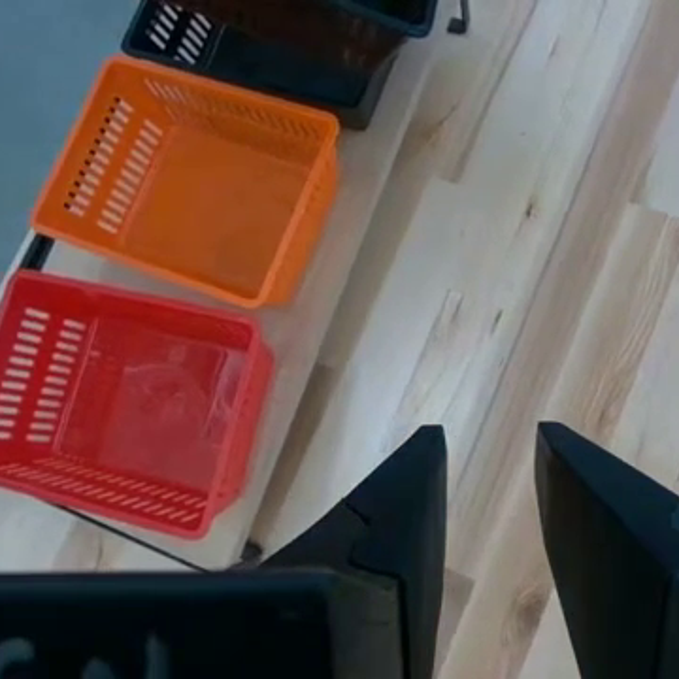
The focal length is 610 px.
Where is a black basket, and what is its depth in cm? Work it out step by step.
Location: (176, 38)
Edge pixels: (126, 34), (382, 93)
Apparent span = √((382 − 126)² + (93 − 34)²) = 263 px
Physical span ≈ 15.7 cm
Depth = focal length × physical span / apparent span = 610 × 15.7 / 263 = 36.4 cm
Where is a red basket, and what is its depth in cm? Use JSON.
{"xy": [110, 421], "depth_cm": 38.2}
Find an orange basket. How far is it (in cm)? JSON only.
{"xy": [193, 185], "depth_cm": 39.9}
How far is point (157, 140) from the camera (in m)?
0.394
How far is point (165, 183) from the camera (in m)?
0.401
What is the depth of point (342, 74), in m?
0.397
